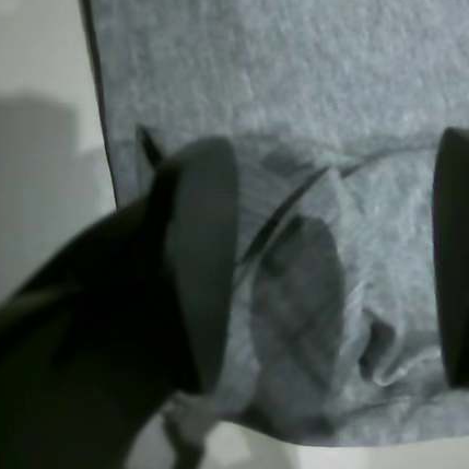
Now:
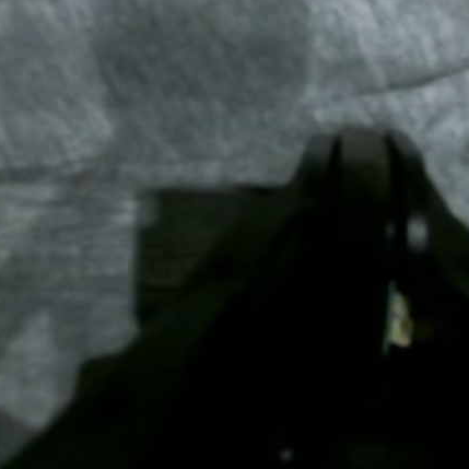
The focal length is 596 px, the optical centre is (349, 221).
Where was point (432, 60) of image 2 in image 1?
[466, 128]
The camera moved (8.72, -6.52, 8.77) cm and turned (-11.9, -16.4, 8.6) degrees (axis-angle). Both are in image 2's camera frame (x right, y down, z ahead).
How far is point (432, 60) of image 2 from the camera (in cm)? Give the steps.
Match in image 1: (466, 128)
Lens distortion: small
With the camera's turn undone = (466, 128) rotated by (11.9, 16.4, -8.6) degrees = (645, -57)
Disparity in x = 645 - 432 = 213 px
Pixels from centre = 645 - 349 = 296 px
Depth = (focal length · move right - pixels from centre · move ahead) / disparity = (596 · 8.72 - 296 · 8.77) / 213 = (5197.12 - 2595.92) / 213 = 2601.2 / 213 = 12.2 cm
